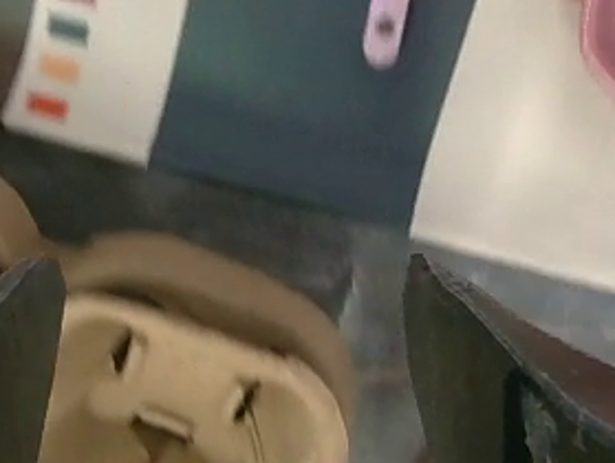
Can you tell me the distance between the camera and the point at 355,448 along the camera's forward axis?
34.4 centimetres

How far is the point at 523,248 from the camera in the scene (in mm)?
305

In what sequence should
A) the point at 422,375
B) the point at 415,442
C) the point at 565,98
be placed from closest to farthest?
the point at 422,375, the point at 565,98, the point at 415,442

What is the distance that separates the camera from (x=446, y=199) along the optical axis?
301mm

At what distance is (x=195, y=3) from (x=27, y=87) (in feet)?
0.215

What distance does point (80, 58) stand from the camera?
289mm

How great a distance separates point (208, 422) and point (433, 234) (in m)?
0.102

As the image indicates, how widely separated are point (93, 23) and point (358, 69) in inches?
3.60

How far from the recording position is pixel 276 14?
28.2 centimetres

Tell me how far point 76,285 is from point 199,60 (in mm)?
89

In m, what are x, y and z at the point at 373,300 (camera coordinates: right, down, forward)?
(0.024, 0.025, 0.320)

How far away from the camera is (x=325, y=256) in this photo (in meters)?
0.315

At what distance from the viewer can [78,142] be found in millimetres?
294

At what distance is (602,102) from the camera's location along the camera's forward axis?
28.8cm

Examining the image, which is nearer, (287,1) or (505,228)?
(287,1)

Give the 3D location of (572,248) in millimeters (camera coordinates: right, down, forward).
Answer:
(90, 5, 305)

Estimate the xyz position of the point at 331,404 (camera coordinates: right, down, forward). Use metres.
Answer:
(0.006, 0.047, 0.245)

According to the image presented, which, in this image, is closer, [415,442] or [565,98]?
[565,98]

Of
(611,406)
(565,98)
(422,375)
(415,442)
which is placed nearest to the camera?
(611,406)

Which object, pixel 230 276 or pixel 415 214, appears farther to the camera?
pixel 415 214

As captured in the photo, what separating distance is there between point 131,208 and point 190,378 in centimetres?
6.4

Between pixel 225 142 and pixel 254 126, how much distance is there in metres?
0.011

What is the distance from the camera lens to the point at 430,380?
13.3cm
